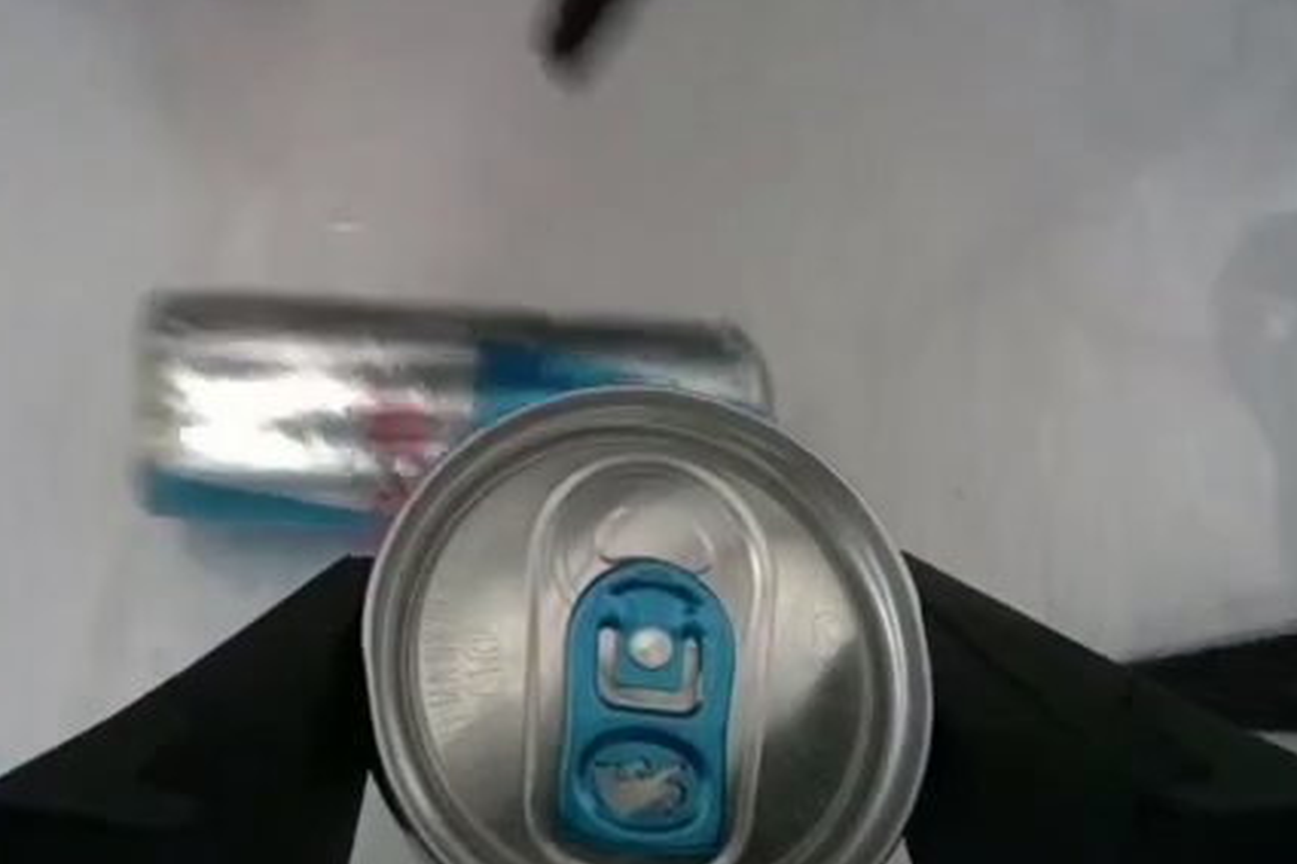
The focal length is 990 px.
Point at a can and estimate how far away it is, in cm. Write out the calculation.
Location: (642, 630)
Endpoints: (367, 674), (929, 674)
Size in pixels = 929 - 367 = 562 px
True size ≈ 4.7 cm
Distance = focal length * true size / size in pixels = 990 * 4.7 / 562 = 8.3 cm
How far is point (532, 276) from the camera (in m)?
0.27
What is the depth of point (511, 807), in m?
0.08
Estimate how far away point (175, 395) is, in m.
0.20
